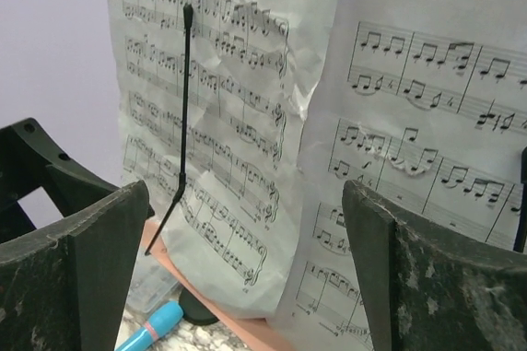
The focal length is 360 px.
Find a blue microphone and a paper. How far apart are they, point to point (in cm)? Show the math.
Blue microphone: pixel (167, 316), depth ≈ 66.7 cm
Paper: pixel (429, 106), depth ≈ 13.0 cm
Difference across the image ≈ 40.8 cm
Depth difference = 66.7 - 13.0 = 53.7 cm
Distance = sqrt(difference across the image^2 + depth difference^2) = sqrt(40.8^2 + 53.7^2) = 67.4 cm
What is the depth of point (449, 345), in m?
0.07
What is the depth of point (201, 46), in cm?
21.2
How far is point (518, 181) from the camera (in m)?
0.12
